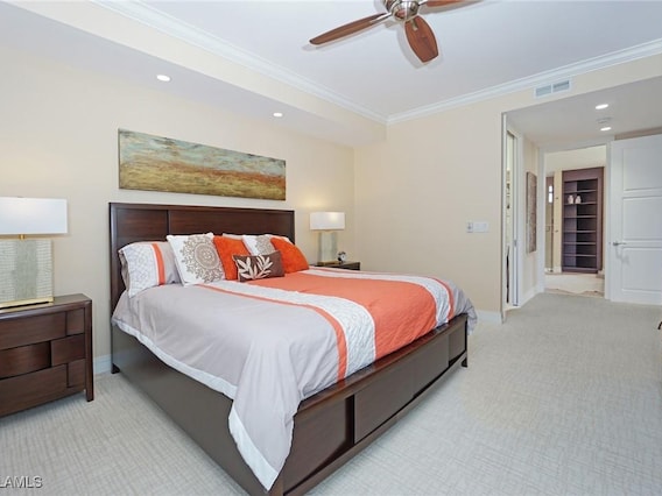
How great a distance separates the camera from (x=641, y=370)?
264 centimetres

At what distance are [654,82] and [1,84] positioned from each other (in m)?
5.41

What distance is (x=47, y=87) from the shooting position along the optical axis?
8.38 ft

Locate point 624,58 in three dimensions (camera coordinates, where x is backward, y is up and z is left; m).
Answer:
(-3.11, 1.77, -2.74)

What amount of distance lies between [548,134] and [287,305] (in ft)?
16.6

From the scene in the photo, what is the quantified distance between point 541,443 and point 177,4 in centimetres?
363

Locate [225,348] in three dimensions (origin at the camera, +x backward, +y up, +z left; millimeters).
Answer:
(-1458, -436, 455)

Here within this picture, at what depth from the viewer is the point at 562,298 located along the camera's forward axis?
531cm

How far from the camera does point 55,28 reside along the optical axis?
2.22 m

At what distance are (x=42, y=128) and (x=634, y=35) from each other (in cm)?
483

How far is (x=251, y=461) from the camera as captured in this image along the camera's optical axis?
1.24 metres

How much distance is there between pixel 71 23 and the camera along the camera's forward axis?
2.21m

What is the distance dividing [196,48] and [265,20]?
2.10 ft

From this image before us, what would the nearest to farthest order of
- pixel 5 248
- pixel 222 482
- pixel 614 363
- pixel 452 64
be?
pixel 222 482, pixel 5 248, pixel 614 363, pixel 452 64

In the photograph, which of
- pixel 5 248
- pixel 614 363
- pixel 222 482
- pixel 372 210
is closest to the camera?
pixel 222 482

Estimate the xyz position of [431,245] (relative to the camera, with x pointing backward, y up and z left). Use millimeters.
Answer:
(-4528, 38, -1365)

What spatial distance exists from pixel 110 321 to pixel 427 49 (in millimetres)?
3245

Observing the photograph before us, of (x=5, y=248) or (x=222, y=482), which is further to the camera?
(x=5, y=248)

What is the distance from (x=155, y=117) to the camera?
123 inches

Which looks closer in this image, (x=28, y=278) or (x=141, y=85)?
(x=28, y=278)

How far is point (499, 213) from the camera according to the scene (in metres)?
3.94

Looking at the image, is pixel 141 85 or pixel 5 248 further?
pixel 141 85

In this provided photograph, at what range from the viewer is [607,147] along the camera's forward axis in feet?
16.7
